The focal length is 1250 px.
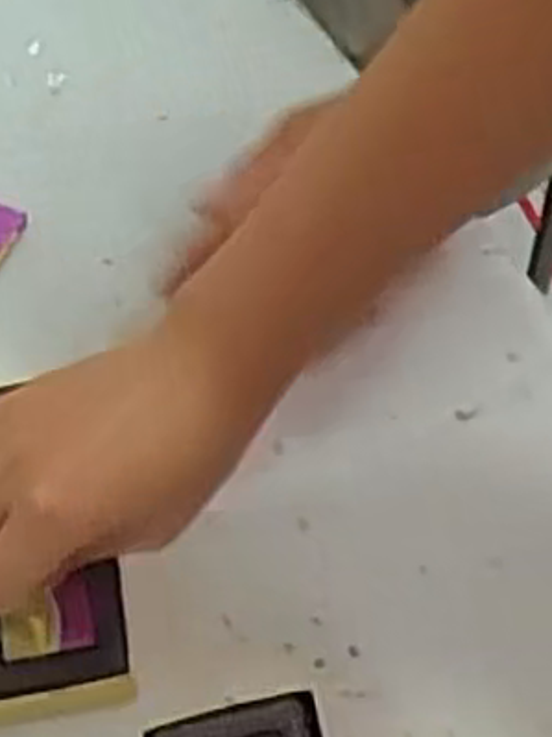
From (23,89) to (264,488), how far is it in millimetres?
220

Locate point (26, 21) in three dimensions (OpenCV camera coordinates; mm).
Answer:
(-121, -169, 590)

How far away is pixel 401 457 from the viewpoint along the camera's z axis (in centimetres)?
49.5

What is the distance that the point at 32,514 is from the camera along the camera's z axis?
384mm

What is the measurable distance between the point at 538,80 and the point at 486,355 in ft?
0.544

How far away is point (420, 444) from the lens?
0.498m

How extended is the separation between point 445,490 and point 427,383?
42 millimetres

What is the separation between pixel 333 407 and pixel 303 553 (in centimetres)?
5.8

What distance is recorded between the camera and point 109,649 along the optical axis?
1.410 ft

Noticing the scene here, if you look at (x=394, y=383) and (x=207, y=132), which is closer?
(x=394, y=383)

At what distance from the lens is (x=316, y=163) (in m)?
0.381

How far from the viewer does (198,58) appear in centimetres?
58.6

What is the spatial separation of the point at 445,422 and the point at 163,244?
0.134 metres

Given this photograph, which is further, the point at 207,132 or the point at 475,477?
the point at 207,132

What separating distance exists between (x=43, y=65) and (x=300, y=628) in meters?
0.284

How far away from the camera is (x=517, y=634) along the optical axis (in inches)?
18.32

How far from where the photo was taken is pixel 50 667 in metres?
0.428

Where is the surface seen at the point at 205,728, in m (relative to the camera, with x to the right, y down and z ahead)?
(-0.023, 0.114, 0.418)

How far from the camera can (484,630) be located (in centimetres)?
46.6

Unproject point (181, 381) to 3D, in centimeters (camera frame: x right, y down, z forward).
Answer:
(-2.9, 0.4, 38.6)
